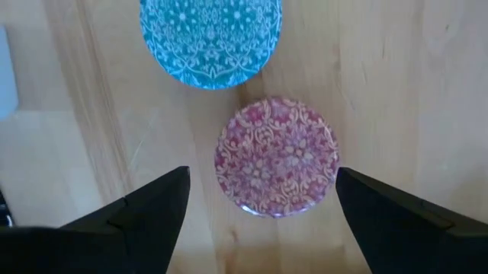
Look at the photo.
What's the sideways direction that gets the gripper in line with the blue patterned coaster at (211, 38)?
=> left
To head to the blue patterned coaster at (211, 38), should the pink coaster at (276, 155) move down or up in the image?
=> up
